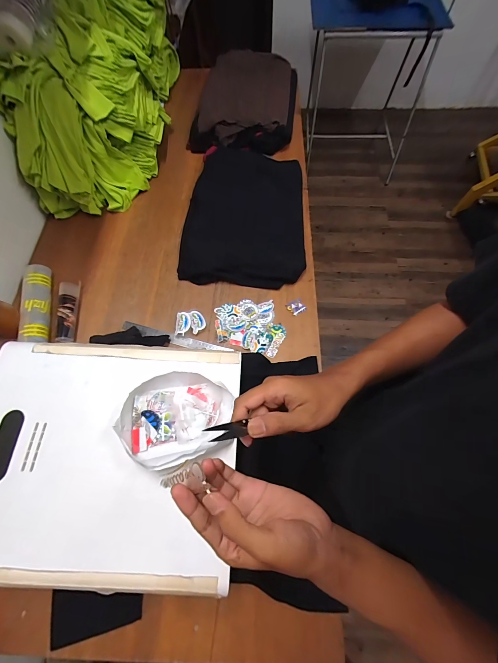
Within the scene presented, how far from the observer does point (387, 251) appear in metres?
1.890

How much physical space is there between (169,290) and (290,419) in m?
0.662

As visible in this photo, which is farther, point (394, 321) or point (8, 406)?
point (394, 321)

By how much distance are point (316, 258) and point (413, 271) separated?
655 millimetres

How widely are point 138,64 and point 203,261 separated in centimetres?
66.0

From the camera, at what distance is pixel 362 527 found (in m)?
0.326

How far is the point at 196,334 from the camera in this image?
765 mm

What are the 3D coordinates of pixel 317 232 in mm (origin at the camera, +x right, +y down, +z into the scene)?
(468, -675, 1898)

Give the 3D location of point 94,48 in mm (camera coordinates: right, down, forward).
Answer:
(-421, -774, 759)

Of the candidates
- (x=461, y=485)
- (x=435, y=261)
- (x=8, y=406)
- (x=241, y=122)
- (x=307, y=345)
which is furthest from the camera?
(x=435, y=261)

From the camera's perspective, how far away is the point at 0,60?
2.321 ft

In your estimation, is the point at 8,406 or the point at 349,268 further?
the point at 349,268

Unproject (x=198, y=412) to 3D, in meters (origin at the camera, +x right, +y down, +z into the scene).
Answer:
(-0.094, 0.150, 0.517)

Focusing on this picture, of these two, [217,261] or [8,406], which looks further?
[217,261]

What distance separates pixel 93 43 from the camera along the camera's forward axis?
756 mm

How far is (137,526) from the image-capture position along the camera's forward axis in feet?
1.569

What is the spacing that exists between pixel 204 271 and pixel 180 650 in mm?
819

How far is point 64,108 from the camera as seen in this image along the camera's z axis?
74.7cm

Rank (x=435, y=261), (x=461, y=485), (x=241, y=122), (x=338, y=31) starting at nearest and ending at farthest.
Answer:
(x=461, y=485)
(x=241, y=122)
(x=338, y=31)
(x=435, y=261)

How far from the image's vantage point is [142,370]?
566mm

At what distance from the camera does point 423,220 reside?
79.45 inches

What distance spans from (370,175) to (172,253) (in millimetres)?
2006

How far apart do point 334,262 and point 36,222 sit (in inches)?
61.55
